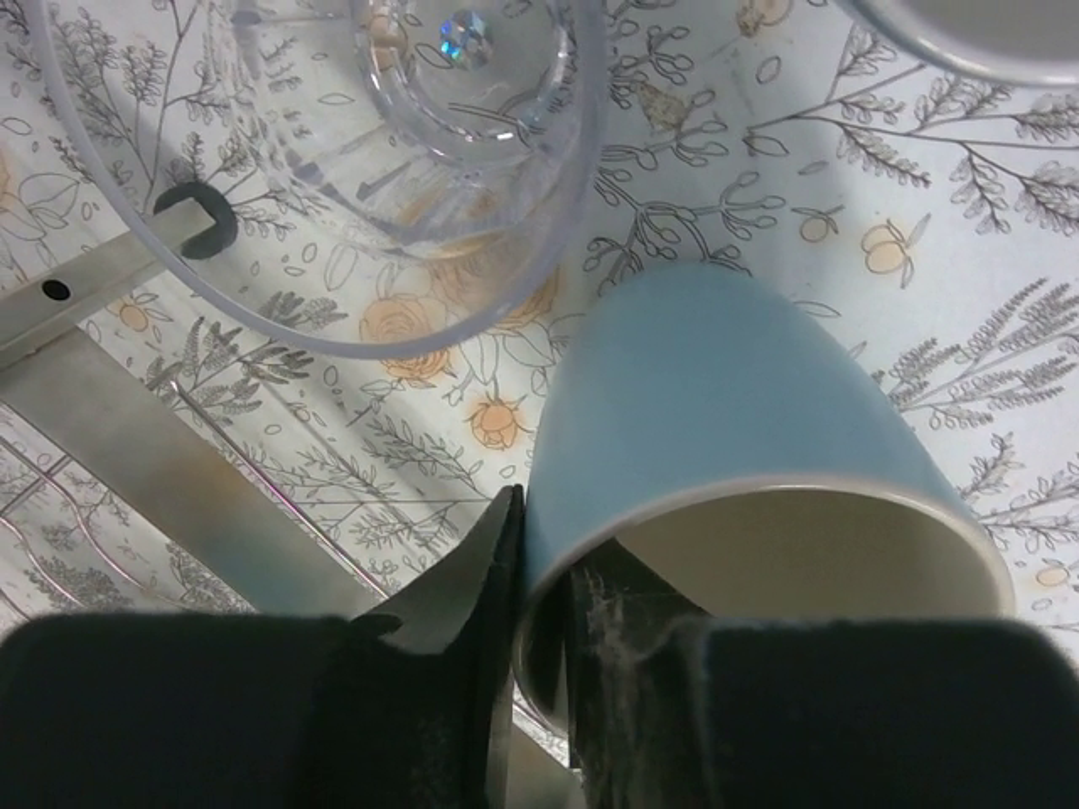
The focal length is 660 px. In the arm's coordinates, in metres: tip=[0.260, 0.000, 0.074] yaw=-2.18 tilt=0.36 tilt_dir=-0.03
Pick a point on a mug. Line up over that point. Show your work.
Mug: pixel (1005, 41)
Going straight down, the gripper lands at: (590, 352)
Offset right in the picture ≈ 0.059 m
Offset up in the picture ≈ 0.091 m
Picture right, in the arm's axes = (cos(yaw), sin(yaw)) = (cos(-2.18), sin(-2.18)) = (-0.572, -0.820)
Picture up, in the arm's axes = (-sin(yaw), cos(yaw)) = (0.820, -0.572)
Move = offset right · picture right + offset up · picture up = 0.059 · (-0.572, -0.820) + 0.091 · (0.820, -0.572) = (0.041, -0.100) m
Target = tip + move = (0.260, 0.000) + (0.041, -0.100) = (0.301, -0.100) m
Length of the move = √(0.041² + (-0.100)²) = 0.108 m
Lined up already (within 0.02 m)? 0.108 ≥ 0.02, so no
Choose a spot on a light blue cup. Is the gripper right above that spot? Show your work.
Light blue cup: pixel (713, 433)
Going straight down, the gripper lands at: (590, 352)
Offset right in the picture ≈ 0.033 m
Offset up in the picture ≈ 0.042 m (measured parallel to the ground, though from here the point appears below the landing spot)
Picture right, in the arm's axes = (cos(yaw), sin(yaw)) = (cos(-2.18), sin(-2.18)) = (-0.572, -0.820)
Picture up, in the arm's axes = (-sin(yaw), cos(yaw)) = (0.820, -0.572)
Move = offset right · picture right + offset up · picture up = 0.033 · (-0.572, -0.820) + 0.042 · (0.820, -0.572) = (0.016, -0.051) m
Target = tip + move = (0.260, 0.000) + (0.016, -0.051) = (0.276, -0.051) m
Length of the move = √(0.016² + (-0.051)²) = 0.053 m
Lined up (within 0.02 m)? 0.053 ≥ 0.02, so no
